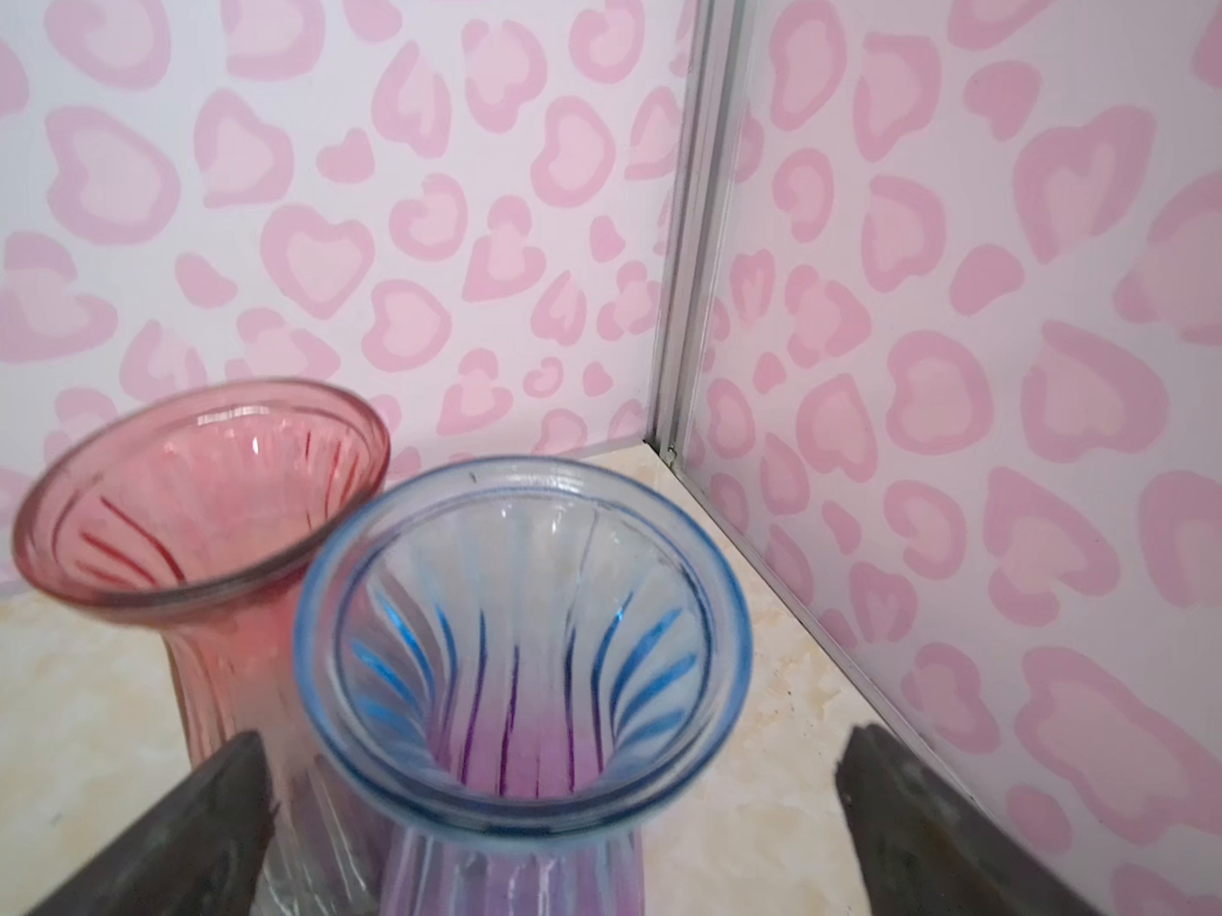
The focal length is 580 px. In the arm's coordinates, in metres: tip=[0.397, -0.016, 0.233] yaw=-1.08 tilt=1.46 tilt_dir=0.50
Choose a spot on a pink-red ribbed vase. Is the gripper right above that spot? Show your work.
Pink-red ribbed vase: pixel (198, 519)
Where the gripper would land: (550, 820)
Offset right in the image ≈ -0.122 m
Offset up in the image ≈ 0.103 m
Image right, in the arm's axes = (cos(yaw), sin(yaw)) = (cos(-1.08), sin(-1.08)) = (0.471, -0.882)
Image up, in the arm's axes = (-sin(yaw), cos(yaw)) = (0.882, 0.471)
Move = offset right × image right + offset up × image up = -0.122 × (0.471, -0.882) + 0.103 × (0.882, 0.471) = (0.033, 0.156) m
New position = tip + move = (0.397, -0.016) + (0.033, 0.156) = (0.430, 0.140) m
Distance to move = √(0.033² + 0.156²) = 0.159 m
Lined up (within 0.02 m)? 0.159 ≥ 0.02, so no
